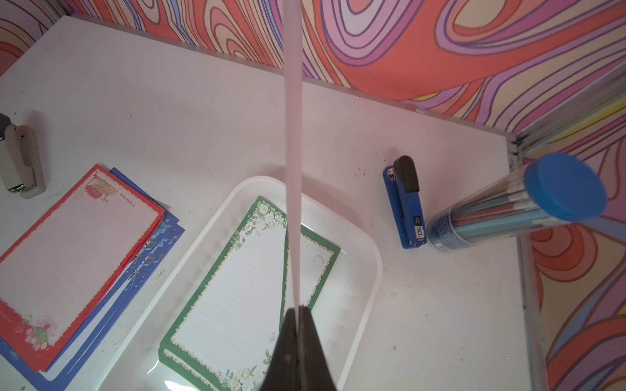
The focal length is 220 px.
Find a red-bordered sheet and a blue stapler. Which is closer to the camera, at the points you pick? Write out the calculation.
Red-bordered sheet: at (62, 266), depth ≈ 35.0 cm
Blue stapler: at (398, 174), depth ≈ 40.9 cm
Comparison: 35.0 < 40.9
Answer: red-bordered sheet
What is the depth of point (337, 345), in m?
0.311
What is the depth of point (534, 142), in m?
0.507
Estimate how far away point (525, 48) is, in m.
0.402
